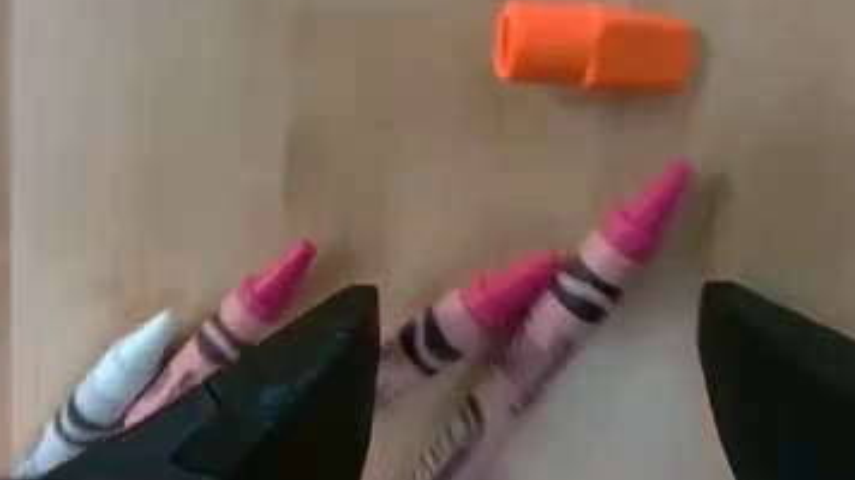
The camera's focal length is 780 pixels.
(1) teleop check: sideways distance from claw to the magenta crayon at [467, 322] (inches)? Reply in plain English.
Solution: The side offset from the fingertips to the magenta crayon at [467, 322] works out to 0.4 inches left.
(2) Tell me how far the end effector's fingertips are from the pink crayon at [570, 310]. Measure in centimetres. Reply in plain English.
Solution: Measured from the fingertips, the pink crayon at [570, 310] is 0.4 centimetres away.
